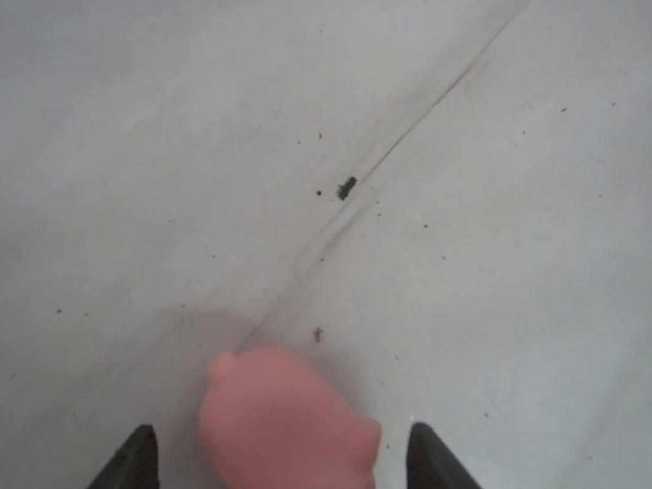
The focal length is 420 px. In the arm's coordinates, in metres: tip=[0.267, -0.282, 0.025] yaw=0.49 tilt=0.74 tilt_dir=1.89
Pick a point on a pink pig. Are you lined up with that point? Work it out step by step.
Pink pig: pixel (292, 448)
Where the gripper would land if lowered vertically: (280, 453)
Gap right in the image ≈ 0.001 m
Gap up in the image ≈ 0.003 m
Image right, in the arm's axes = (cos(yaw), sin(yaw)) = (cos(0.49), sin(0.49)) = (0.882, 0.471)
Image up, in the arm's axes = (-sin(yaw), cos(yaw)) = (-0.471, 0.882)
Move = gap right * image right + gap up * image up = 0.001 * (0.882, 0.471) + 0.003 * (-0.471, 0.882) = (-0.001, 0.003) m
New position = tip + move = (0.267, -0.282) + (-0.001, 0.003) = (0.266, -0.279) m
Length of the move = sqrt((-0.001)^2 + 0.003^2) = 0.003 m
Lined up (within 0.02 m)? 0.003 < 0.02, so yes
